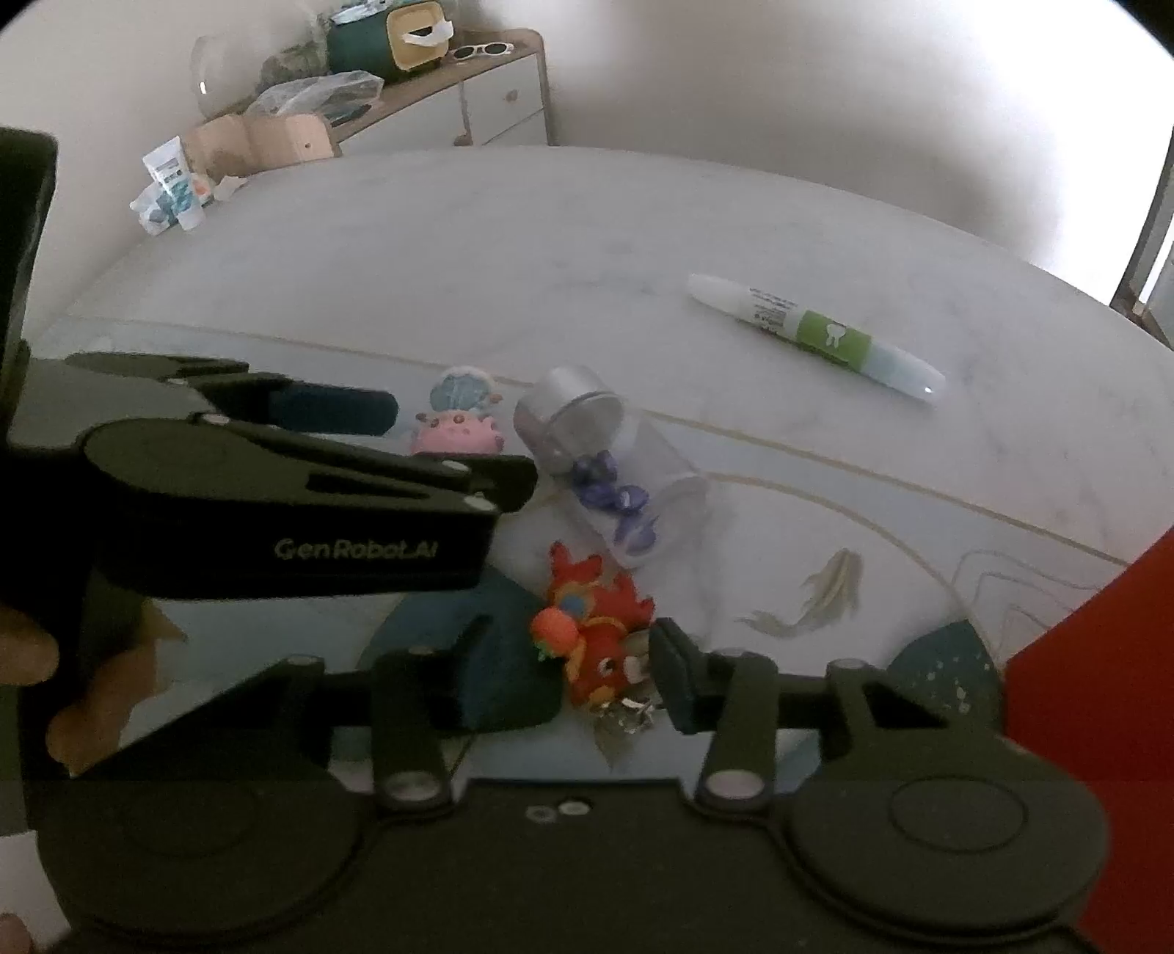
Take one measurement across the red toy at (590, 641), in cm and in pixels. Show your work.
True size ≈ 3.6 cm
Edge pixels: (574, 704), (605, 585)
Apparent size = √((605 − 574)² + (704 − 585)²) = 123 px
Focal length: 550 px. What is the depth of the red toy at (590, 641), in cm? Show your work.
Distance from the camera = focal length × true size / apparent size = 550 × 3.6 / 123 = 16.1 cm
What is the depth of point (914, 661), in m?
0.147
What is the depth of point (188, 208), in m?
0.435
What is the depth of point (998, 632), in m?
0.147
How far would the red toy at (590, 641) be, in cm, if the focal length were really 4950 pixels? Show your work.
Distance from the camera = focal length × true size / apparent size = 4950 × 3.6 / 123 = 144.9 cm
